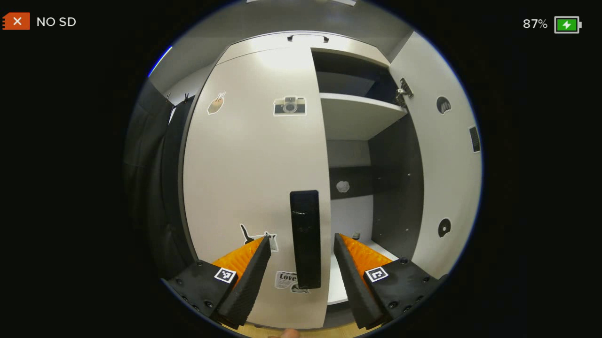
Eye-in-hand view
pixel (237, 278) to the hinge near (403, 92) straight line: 0.449 meters
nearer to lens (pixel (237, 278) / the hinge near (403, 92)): pixel (237, 278)
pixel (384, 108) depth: 0.271 meters
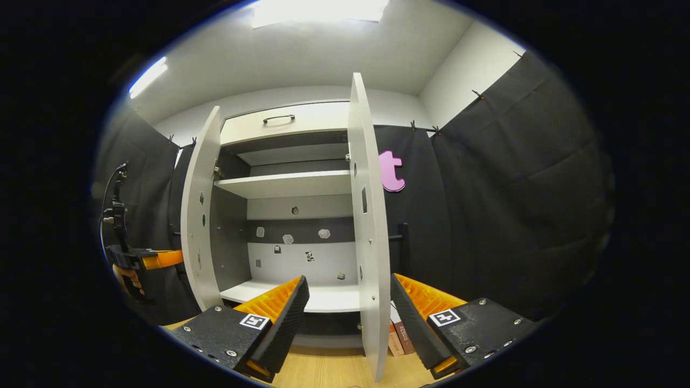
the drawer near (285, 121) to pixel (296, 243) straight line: 0.611 meters
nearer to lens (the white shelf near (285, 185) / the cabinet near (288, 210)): the white shelf
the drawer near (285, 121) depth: 0.549 meters
